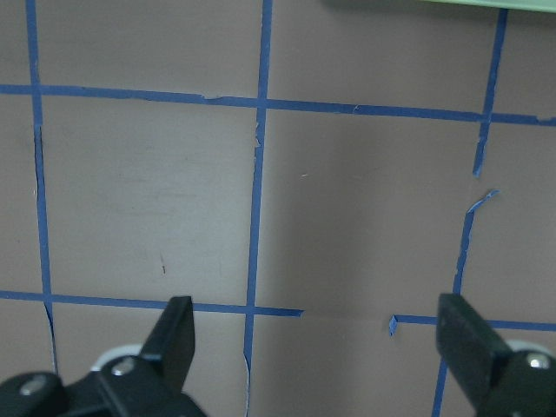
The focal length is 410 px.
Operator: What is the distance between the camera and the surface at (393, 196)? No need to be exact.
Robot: Approximately 45 centimeters.
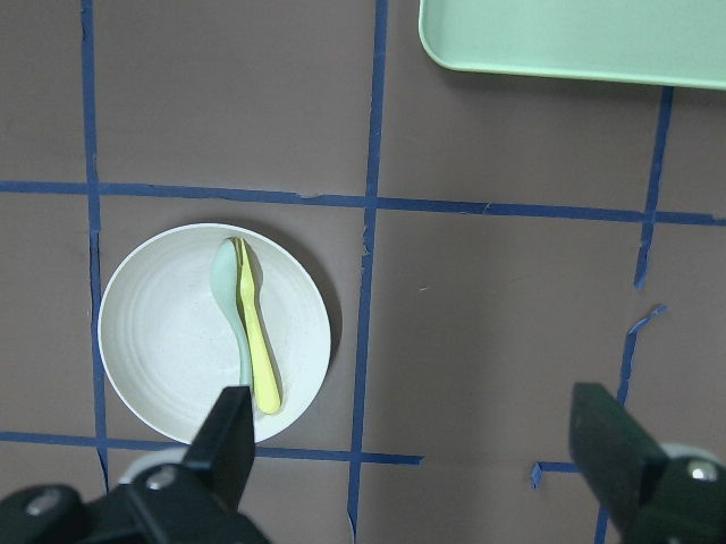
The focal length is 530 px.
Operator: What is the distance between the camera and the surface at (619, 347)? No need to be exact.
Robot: Approximately 48 centimeters.
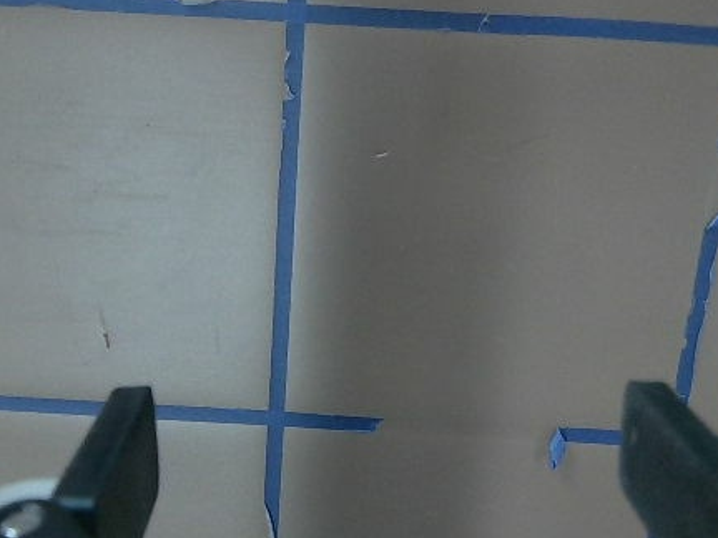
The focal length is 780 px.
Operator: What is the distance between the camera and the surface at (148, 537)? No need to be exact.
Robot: Approximately 50 centimeters.
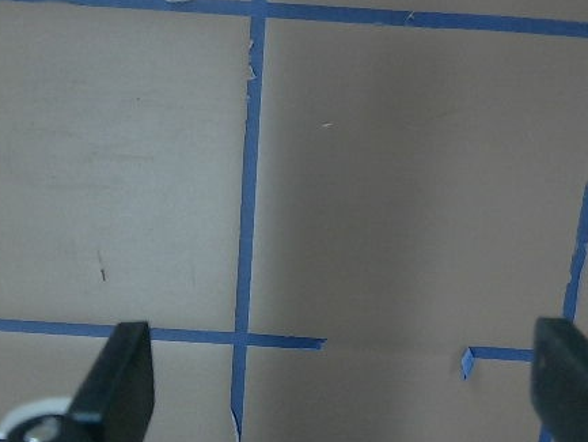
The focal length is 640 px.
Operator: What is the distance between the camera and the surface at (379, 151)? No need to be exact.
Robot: Approximately 44 centimeters.
